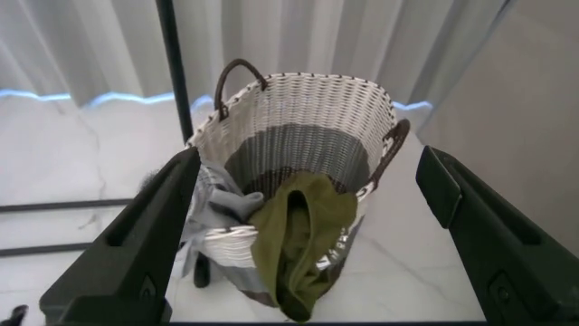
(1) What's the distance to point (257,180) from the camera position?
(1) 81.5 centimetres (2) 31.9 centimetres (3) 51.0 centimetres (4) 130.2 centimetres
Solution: (1)
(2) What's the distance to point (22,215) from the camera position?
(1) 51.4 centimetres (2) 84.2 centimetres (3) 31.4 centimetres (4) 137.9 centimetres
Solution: (2)
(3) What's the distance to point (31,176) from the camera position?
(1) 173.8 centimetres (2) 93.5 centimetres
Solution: (2)
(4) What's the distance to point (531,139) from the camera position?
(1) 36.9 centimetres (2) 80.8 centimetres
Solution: (2)
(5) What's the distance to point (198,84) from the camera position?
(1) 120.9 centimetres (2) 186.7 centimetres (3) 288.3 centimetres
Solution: (1)
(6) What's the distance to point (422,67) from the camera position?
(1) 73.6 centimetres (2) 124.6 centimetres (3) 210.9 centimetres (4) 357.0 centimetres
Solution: (2)
